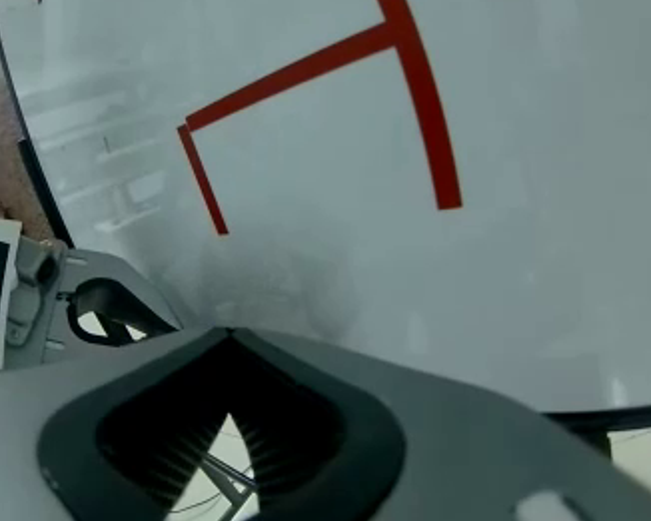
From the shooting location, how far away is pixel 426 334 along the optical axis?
17.9cm

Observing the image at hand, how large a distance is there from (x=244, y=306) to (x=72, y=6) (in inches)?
11.80

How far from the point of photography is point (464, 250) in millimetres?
143

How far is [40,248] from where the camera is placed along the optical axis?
13.9 centimetres

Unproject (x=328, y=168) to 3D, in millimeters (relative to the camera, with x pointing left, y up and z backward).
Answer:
(-3, 44, -144)

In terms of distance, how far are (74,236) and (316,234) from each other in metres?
0.405

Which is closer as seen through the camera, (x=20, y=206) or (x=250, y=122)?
(x=250, y=122)

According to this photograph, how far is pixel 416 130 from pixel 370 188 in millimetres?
34

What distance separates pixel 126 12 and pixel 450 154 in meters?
0.214

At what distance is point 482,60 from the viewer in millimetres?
96

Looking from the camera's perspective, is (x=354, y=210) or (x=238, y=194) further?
(x=238, y=194)

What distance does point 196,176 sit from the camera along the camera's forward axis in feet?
0.597

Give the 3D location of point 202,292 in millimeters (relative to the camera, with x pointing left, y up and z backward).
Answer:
(105, -32, -254)

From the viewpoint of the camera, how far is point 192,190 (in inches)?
7.51

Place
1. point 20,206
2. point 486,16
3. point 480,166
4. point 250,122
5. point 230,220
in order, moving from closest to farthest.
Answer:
point 486,16, point 480,166, point 250,122, point 230,220, point 20,206

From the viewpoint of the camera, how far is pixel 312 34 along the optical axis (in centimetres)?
10.8

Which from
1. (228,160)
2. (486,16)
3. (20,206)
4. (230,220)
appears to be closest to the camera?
(486,16)

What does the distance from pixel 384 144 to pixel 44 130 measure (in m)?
0.409

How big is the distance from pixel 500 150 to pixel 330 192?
0.256 feet

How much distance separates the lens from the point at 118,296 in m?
0.207

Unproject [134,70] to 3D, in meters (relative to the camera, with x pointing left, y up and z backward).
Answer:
(0.127, 0.128, -0.150)

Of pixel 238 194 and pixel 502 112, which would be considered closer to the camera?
pixel 502 112

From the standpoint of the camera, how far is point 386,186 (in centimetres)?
13.9
